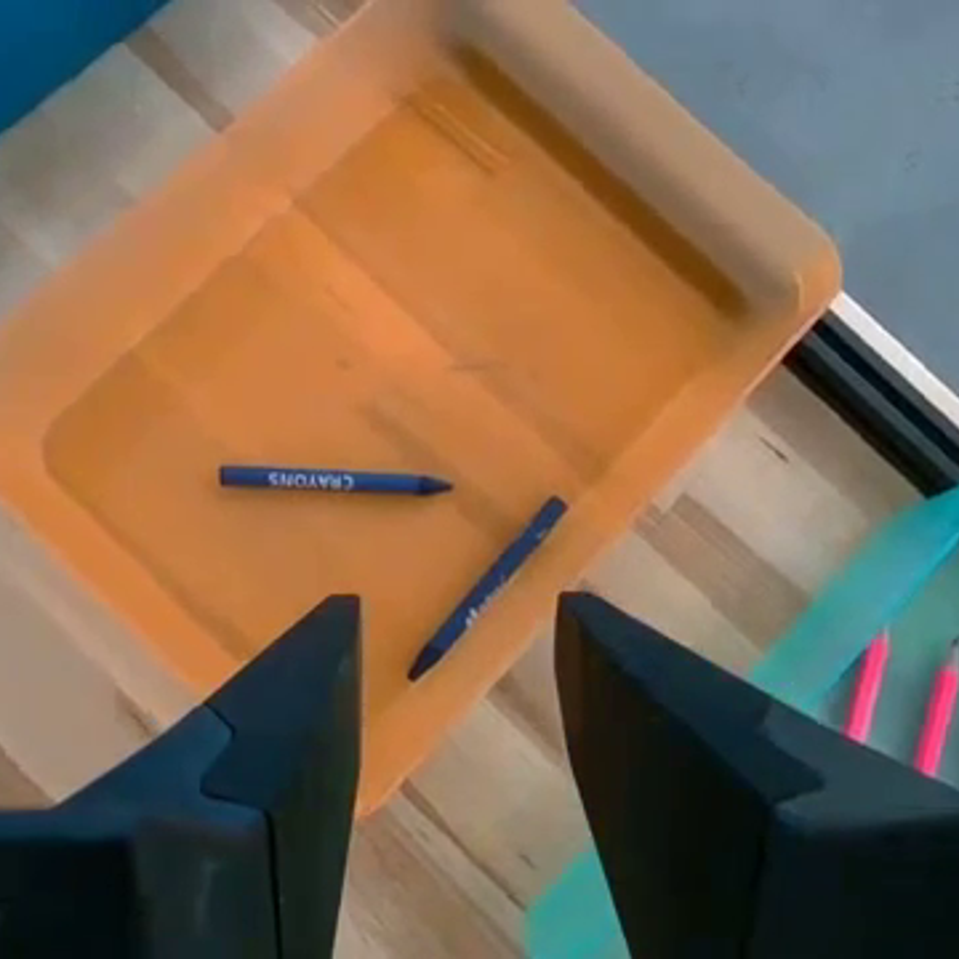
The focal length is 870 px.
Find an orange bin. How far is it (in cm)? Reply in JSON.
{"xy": [315, 347], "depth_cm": 34.3}
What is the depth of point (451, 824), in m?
0.32
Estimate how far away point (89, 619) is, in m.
0.32
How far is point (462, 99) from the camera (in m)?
0.36
